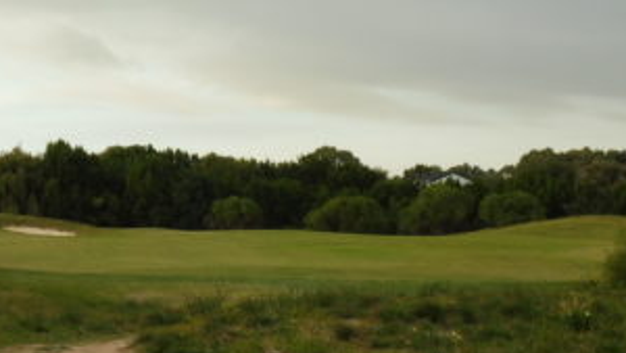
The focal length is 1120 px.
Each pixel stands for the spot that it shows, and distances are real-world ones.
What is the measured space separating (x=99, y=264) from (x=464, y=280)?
50.5ft

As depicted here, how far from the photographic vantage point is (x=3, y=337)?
2708 cm

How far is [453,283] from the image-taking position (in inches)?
1410

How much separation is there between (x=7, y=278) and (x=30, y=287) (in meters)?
3.14

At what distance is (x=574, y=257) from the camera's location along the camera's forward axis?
47300 millimetres

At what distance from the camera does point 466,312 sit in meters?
26.8

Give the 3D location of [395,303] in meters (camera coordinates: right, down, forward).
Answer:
(1.99, 3.11, 27.78)

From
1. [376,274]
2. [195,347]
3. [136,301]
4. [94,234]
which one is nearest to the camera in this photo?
[195,347]

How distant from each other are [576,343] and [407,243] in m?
32.8

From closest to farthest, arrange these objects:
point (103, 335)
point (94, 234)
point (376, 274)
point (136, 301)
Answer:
point (103, 335) < point (136, 301) < point (376, 274) < point (94, 234)

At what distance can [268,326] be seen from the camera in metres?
25.9

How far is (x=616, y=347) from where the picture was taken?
20.5 m

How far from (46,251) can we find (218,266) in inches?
336

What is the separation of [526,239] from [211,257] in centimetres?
1748

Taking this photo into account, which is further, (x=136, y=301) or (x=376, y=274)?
(x=376, y=274)

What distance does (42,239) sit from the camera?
173 feet

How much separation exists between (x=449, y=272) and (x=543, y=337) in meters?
18.6

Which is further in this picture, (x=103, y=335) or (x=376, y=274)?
(x=376, y=274)

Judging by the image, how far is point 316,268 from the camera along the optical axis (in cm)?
4334

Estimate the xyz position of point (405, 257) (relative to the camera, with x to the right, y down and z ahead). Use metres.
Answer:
(3.83, 3.41, 47.59)

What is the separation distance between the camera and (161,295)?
35.1 metres

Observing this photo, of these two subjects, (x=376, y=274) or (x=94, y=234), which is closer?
(x=376, y=274)

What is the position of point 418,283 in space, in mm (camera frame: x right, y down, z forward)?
(3287, 3366, 36008)
